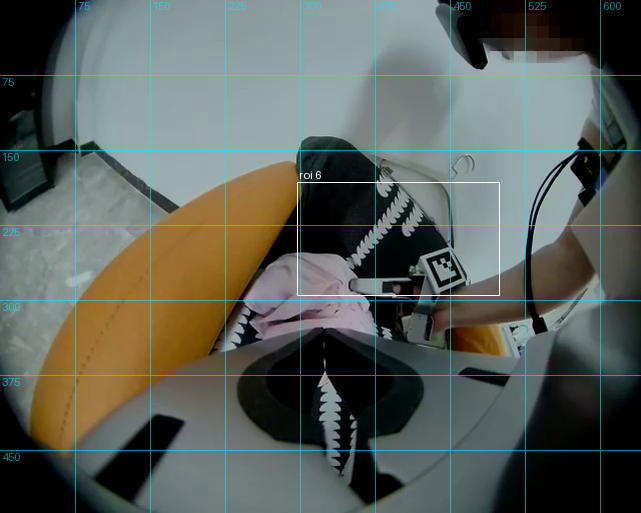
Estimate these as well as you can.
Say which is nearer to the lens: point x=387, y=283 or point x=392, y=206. point x=387, y=283
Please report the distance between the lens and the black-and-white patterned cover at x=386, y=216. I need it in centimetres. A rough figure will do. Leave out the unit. 37
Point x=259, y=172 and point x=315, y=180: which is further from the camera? point x=315, y=180
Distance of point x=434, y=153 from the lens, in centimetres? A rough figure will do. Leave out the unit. 30
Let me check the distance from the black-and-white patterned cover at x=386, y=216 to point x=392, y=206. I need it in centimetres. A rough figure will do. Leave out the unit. 3
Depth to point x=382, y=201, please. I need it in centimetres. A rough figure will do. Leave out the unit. 35
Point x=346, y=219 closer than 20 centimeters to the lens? No
